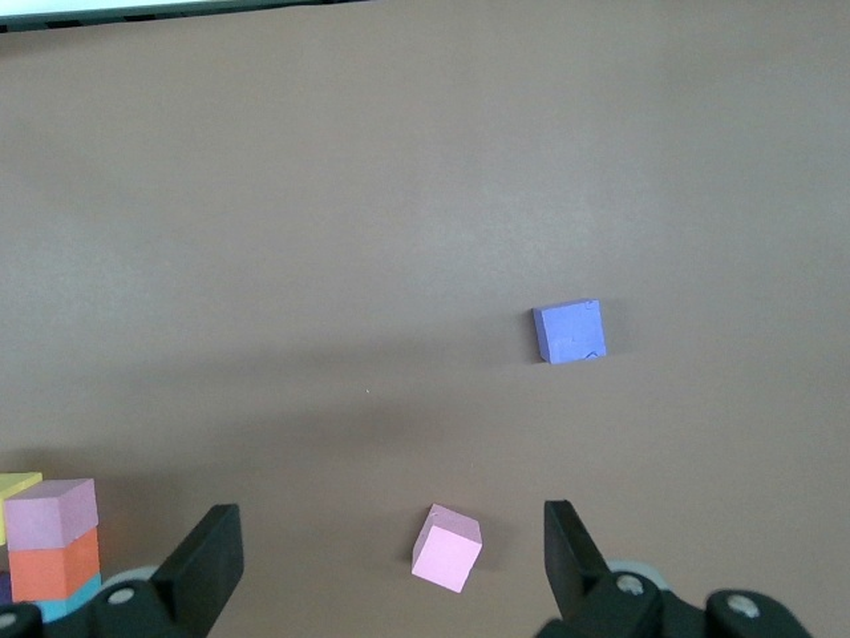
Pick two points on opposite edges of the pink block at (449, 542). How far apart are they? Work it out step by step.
True size ≈ 7.7 cm
Edges: (433, 581), (461, 515)
Apparent size = sqrt((461 - 433)^2 + (581 - 515)^2) = 72 px
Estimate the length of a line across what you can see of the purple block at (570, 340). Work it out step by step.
True size ≈ 6.2 cm
Edges: (565, 303), (574, 361)
Apparent size = sqrt((574 - 565)^2 + (361 - 303)^2) = 59 px
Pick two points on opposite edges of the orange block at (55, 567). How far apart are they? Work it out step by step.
True size ≈ 5.8 cm
Edges: (51, 550), (64, 598)
Apparent size = sqrt((64 - 51)^2 + (598 - 550)^2) = 50 px
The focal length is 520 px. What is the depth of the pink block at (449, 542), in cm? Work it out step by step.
Depth = focal length * true size / apparent size = 520 * 7.7 / 72 = 55.6 cm
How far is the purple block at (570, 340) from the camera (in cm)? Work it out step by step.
Depth = focal length * true size / apparent size = 520 * 6.2 / 59 = 54.6 cm
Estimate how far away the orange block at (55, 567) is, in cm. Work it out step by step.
Depth = focal length * true size / apparent size = 520 * 5.8 / 50 = 60.3 cm
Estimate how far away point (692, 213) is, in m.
0.587
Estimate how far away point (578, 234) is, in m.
0.593
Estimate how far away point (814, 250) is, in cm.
58.6
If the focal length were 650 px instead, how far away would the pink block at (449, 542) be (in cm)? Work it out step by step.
Depth = focal length * true size / apparent size = 650 * 7.7 / 72 = 69.5 cm
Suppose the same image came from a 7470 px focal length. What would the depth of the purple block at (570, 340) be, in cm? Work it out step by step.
Depth = focal length * true size / apparent size = 7470 * 6.2 / 59 = 785.0 cm
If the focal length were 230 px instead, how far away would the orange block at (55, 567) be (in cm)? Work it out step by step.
Depth = focal length * true size / apparent size = 230 * 5.8 / 50 = 26.7 cm
